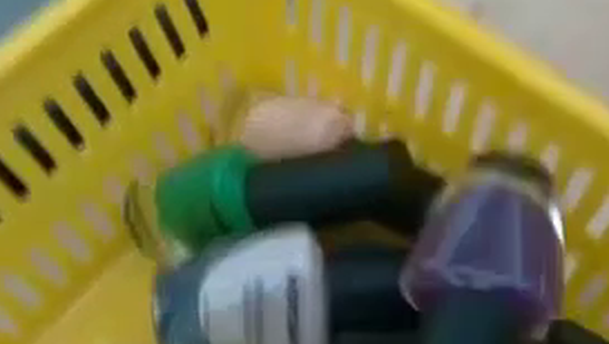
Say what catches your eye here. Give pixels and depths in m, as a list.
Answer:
- purple bottle [478,278]: 0.114 m

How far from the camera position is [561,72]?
7.50 inches

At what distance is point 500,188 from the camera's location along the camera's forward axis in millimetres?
122

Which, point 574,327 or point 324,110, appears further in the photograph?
point 324,110

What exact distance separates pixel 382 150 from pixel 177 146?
5.0 centimetres

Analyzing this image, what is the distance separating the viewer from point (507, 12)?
0.201 metres

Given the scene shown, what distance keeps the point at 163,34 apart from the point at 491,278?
0.081 m

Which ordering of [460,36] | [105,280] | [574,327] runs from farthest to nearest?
[105,280], [460,36], [574,327]

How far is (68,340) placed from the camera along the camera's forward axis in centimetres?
16.4

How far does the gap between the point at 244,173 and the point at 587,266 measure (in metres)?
0.072

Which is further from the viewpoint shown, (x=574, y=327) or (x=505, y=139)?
(x=505, y=139)

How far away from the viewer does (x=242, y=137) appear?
0.165 m

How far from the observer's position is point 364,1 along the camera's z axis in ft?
0.447

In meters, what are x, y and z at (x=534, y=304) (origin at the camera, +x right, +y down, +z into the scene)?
(0.037, 0.021, 0.112)

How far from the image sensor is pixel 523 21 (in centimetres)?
19.9

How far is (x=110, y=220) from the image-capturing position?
0.165m

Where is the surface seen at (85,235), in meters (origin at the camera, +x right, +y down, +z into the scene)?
(-0.046, 0.014, 0.162)
